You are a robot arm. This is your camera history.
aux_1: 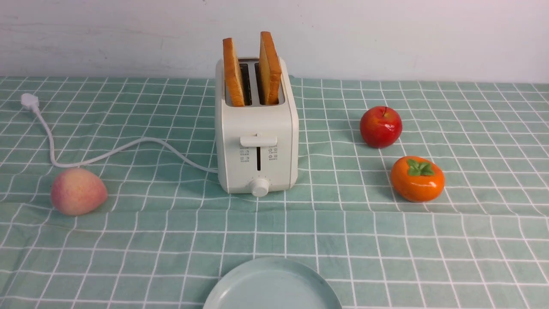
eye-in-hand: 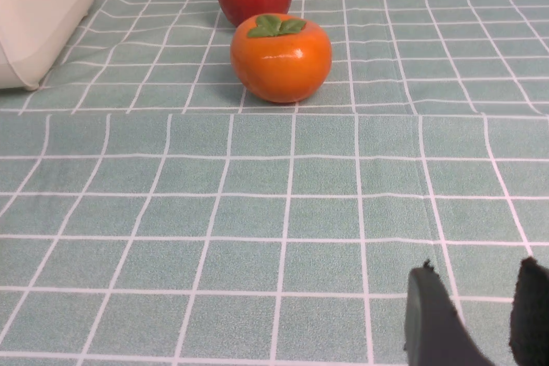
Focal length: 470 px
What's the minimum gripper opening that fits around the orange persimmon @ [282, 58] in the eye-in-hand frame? The width of the orange persimmon @ [282, 58] in the eye-in-hand frame is 8.3 centimetres.
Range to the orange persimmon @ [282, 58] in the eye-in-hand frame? From where the picture was taken, the orange persimmon @ [282, 58] in the eye-in-hand frame is about 36.3 centimetres away.
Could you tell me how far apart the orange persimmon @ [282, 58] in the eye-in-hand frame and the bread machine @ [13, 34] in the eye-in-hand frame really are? The 3D distance between the orange persimmon @ [282, 58] in the eye-in-hand frame and the bread machine @ [13, 34] in the eye-in-hand frame comes to 22.2 centimetres.
